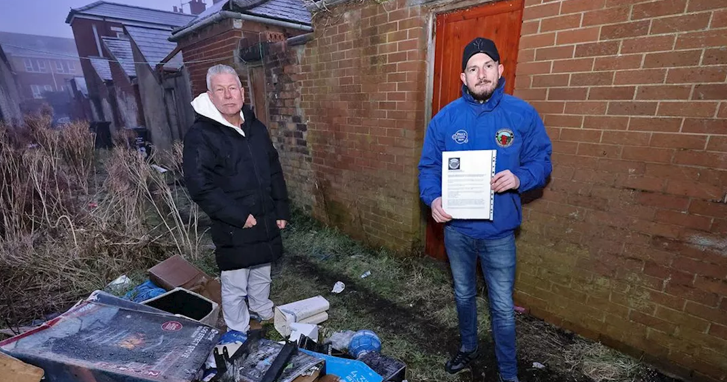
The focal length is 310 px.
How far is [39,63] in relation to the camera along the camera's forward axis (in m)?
45.1

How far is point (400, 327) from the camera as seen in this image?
2859 millimetres

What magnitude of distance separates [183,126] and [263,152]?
746 cm

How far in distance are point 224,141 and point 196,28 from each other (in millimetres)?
5077

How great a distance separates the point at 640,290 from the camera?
219 cm

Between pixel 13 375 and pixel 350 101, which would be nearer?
pixel 13 375

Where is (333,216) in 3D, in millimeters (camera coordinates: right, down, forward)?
(-447, 378, 4762)

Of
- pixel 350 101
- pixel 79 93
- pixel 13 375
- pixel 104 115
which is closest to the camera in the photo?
pixel 13 375

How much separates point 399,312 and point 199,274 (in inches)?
81.7

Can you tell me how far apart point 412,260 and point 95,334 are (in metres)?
2.83

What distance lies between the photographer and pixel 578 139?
7.41 feet

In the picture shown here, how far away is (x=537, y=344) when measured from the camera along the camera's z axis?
2.54 meters

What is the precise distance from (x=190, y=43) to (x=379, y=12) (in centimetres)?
503

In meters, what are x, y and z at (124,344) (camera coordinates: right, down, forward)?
(-1.37, 0.88, 1.86)

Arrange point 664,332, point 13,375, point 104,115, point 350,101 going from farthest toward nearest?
point 104,115, point 350,101, point 664,332, point 13,375

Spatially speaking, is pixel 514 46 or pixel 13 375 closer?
pixel 13 375

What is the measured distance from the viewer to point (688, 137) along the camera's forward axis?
6.04ft

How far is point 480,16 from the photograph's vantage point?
9.01 ft

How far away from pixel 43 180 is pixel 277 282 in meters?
3.30

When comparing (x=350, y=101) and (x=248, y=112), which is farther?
(x=350, y=101)

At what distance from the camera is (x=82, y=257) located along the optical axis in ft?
11.6

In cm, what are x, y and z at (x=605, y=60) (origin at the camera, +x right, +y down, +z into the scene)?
(165, -89, 206)

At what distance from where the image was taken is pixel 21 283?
3.12m
